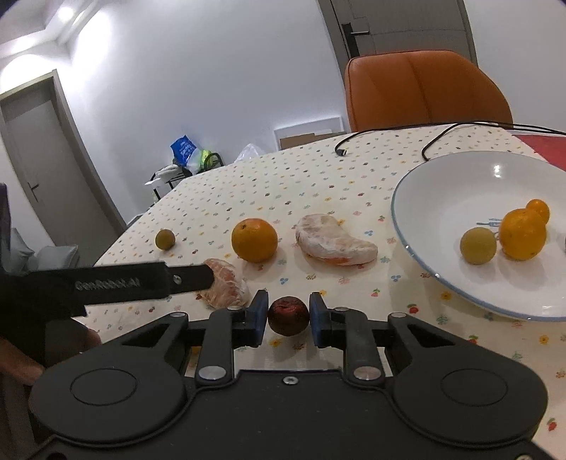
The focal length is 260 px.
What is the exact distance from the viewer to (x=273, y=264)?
232 millimetres

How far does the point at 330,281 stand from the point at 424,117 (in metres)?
0.554

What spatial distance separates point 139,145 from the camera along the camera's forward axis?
1982mm

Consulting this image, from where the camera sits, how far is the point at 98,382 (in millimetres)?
42

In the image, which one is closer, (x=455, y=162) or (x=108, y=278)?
(x=108, y=278)

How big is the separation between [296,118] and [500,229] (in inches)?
64.16

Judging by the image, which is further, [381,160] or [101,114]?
[101,114]

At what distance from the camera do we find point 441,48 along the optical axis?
3.499 ft

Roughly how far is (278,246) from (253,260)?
31 millimetres

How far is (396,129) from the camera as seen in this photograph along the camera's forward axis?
43.6cm

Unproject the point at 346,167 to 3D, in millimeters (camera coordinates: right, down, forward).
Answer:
(78, -92, 353)

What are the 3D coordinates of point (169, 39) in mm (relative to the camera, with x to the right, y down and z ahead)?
(-862, -1392, 1362)

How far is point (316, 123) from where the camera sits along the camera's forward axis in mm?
1561

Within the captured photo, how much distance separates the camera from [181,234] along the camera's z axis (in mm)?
339

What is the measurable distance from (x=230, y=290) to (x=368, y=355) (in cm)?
14.7

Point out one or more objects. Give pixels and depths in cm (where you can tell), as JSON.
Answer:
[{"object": "yellowish round fruit", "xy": [478, 245], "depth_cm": 14.3}, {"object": "smaller orange fruit", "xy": [539, 209]}]

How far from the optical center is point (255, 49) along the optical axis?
135.2cm
